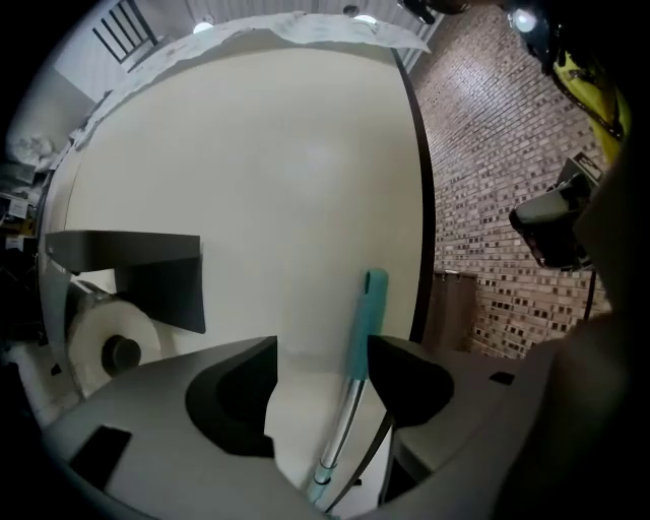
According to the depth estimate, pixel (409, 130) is 14.9 cm from the camera.
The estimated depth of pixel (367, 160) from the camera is 14.3 cm.
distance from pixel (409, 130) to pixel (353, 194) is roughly 13.2 cm
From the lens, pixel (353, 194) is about 14.2 cm away.
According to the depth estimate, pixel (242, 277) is 13.2 cm from the camera.
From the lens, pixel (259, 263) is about 13.4 cm away.
